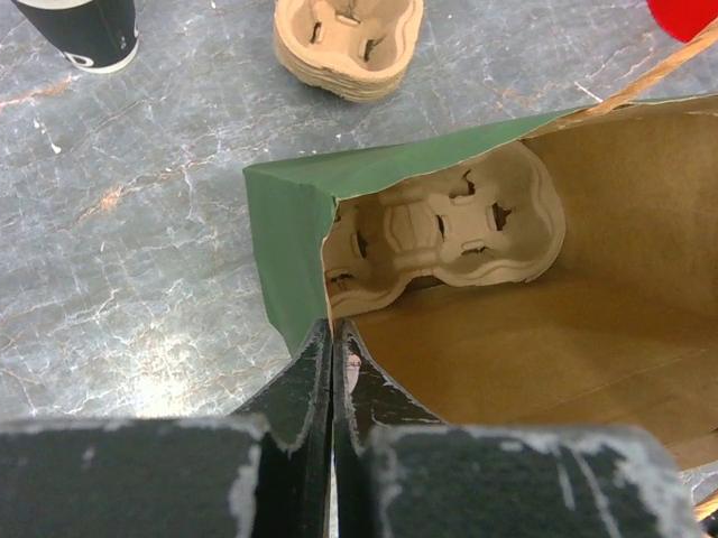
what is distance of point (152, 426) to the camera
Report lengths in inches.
1.3 inches
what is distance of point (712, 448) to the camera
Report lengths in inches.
6.7 inches
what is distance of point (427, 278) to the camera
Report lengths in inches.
14.0 inches
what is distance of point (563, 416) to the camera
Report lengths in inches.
7.8 inches
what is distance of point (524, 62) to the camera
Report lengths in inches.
18.5 inches
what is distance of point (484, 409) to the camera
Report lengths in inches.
8.3 inches
